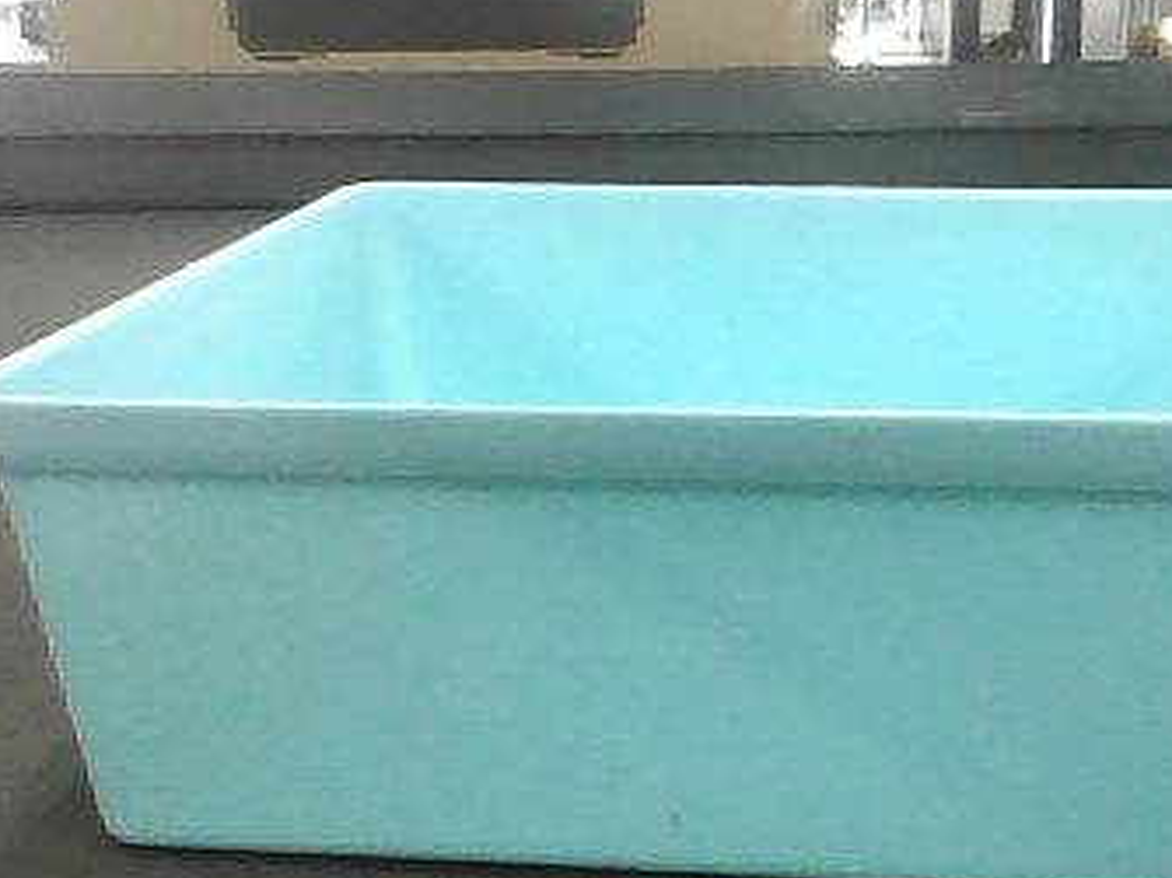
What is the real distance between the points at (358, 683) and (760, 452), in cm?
9.4
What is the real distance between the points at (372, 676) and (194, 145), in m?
0.853
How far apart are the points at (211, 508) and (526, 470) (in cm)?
6.2
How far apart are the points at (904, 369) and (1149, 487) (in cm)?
23.9
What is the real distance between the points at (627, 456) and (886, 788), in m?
0.081
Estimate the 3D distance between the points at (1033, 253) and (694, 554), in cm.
23.8
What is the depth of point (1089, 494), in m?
0.298
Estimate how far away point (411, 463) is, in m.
0.311
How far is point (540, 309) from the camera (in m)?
0.537
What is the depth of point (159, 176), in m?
1.087
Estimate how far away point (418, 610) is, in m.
0.328
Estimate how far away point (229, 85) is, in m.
1.059
